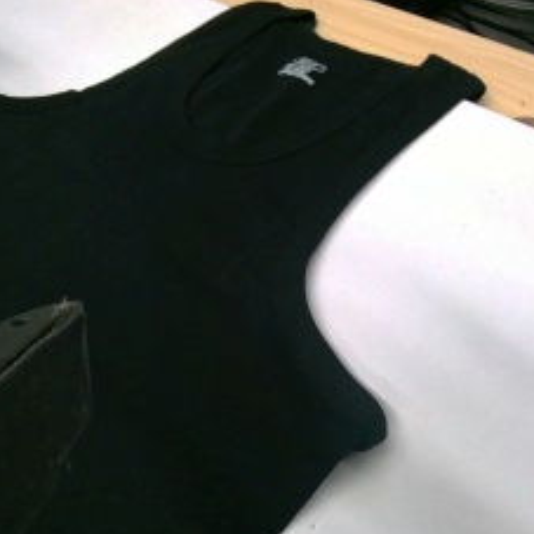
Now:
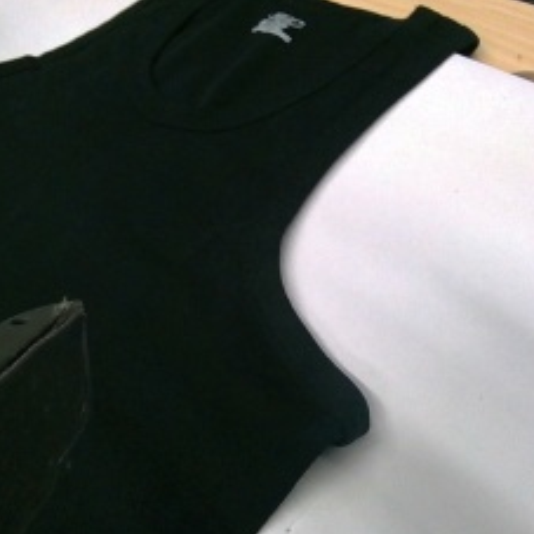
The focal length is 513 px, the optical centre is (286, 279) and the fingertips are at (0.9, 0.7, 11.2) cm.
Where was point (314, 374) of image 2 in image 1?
[336, 386]
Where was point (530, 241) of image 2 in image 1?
[531, 273]
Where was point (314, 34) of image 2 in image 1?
[335, 78]
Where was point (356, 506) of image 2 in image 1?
[373, 507]
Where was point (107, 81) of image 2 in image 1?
[145, 115]
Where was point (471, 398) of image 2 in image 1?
[477, 412]
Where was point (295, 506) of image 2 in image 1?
[319, 505]
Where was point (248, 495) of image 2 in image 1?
[277, 493]
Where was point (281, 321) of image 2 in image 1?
[306, 338]
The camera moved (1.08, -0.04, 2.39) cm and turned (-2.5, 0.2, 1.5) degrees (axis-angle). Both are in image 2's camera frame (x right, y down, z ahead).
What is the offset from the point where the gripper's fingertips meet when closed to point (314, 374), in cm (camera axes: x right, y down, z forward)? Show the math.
Same point in image 1: (336, 386)
Lens distortion: small
Corrected for the turn = (336, 386) rotated by (2.5, -0.2, -1.5) degrees = (336, 362)
Shift in x = 336 - 314 = 22 px
Pixels from centre = 336 - 286 = 50 px
Depth = (focal length * move right - pixels from centre * move ahead) / shift = (513 * 1.08 - 50 * 2.39) / 22 = (554.04 - 119.5) / 22 = 434.54 / 22 = 19.8 cm
Right of the camera = (x - centre x) * depth / focal length = (314 - 286) * 19.8 / 513 = 1.1 cm
Down from the camera = (y - centre y) * depth / focal length = (374 - 279) * 19.8 / 513 = 3.7 cm
From the fingertips = (right, down, depth) - fingertips = (1.1, 3.7, 19.8) - (0.9, 0.7, 11.2) = (0.2, 3.0, 8.6) cm
Between the fingers? no
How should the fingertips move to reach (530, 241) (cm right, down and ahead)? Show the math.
Same point in image 1: (531, 273)
Lens distortion: small
Corrected for the turn = (531, 273) rotated by (2.5, -0.2, -1.5) degrees = (529, 244)
Shift in y = 244 - 241 = 3 px, too small to triangulate
Depth by eye ~ 21.5 cm
Right of the camera = (x - centre x) * depth / focal length = (530 - 286) * 21.5 / 513 = 10.2 cm
Down from the camera = (y - centre y) * depth / focal length = (241 - 279) * 21.5 / 513 = -1.6 cm
From the fingertips = (right, down, depth) - fingertips = (10.2, -1.6, 21.5) - (0.9, 0.7, 11.2) = (9.3, -2.3, 10.3) cm
Between the fingers? no
